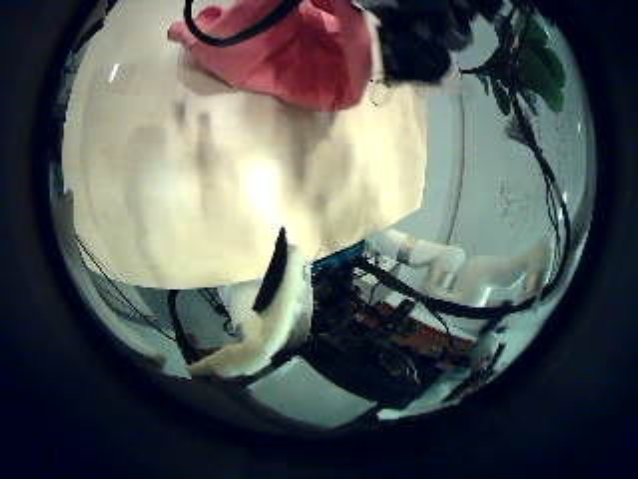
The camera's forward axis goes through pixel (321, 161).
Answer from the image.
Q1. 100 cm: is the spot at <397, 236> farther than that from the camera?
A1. No.

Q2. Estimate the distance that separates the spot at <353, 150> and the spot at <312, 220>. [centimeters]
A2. 18.1 cm or so.

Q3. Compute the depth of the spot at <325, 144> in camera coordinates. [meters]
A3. The camera is 0.299 m from the spot at <325, 144>.

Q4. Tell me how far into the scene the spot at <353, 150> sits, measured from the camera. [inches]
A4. Depth: 13.7 in.

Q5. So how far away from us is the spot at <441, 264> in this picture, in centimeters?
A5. Around 27.4 cm.

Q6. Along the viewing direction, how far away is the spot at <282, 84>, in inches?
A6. The depth is 8.3 in.

